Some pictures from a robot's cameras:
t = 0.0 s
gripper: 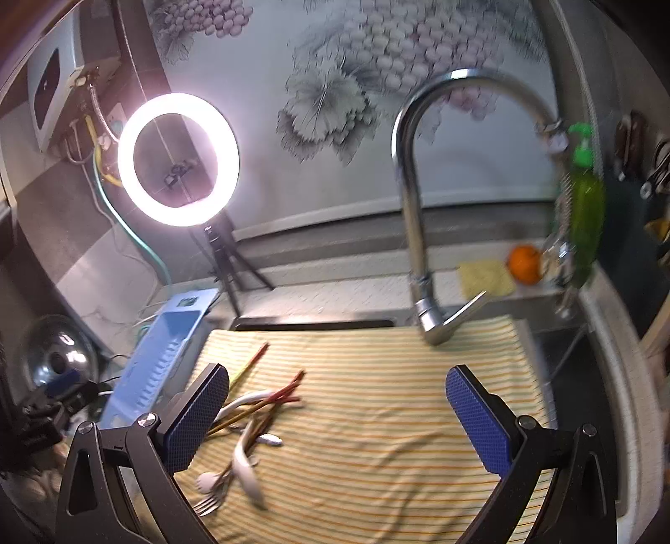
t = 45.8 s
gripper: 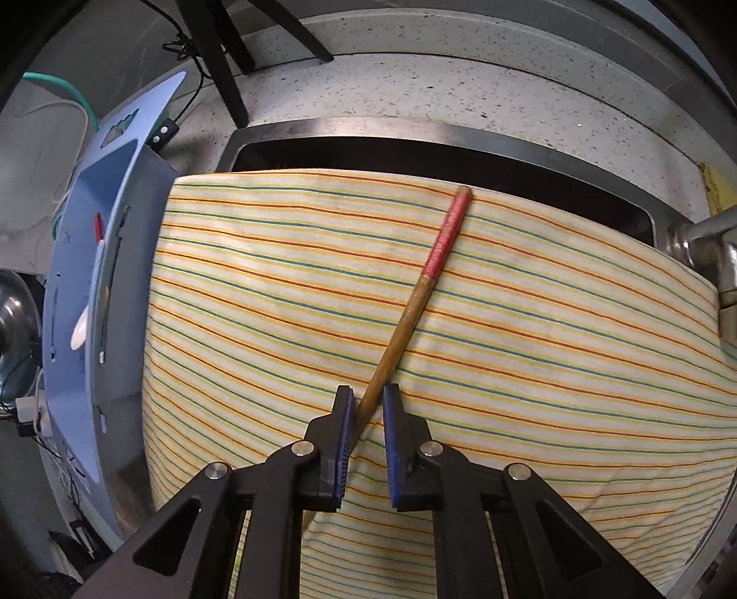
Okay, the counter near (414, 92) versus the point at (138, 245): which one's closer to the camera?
Looks like the point at (138, 245).
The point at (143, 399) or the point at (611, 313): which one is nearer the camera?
Should be the point at (611, 313).
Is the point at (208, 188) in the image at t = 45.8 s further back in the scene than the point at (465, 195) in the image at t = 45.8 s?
Yes
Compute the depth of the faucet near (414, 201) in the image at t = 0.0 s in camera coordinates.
254 mm, roughly.
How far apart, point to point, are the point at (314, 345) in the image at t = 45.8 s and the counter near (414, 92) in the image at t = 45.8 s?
Looks like 197 mm.
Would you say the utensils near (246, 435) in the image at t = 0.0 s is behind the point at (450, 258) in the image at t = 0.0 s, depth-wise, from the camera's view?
No
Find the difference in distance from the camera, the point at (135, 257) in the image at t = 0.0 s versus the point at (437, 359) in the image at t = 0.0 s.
It's 332 mm farther away.
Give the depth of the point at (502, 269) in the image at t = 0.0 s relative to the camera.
The point at (502, 269) in the image at t = 0.0 s sits about 392 mm away.
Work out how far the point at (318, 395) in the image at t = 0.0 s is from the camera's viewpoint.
315 mm from the camera.
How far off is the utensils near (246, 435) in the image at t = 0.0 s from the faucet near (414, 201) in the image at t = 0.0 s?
346 mm
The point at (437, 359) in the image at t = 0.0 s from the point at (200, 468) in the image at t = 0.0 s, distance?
Roughly 358 mm.
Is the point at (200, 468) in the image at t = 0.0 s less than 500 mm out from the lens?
Yes
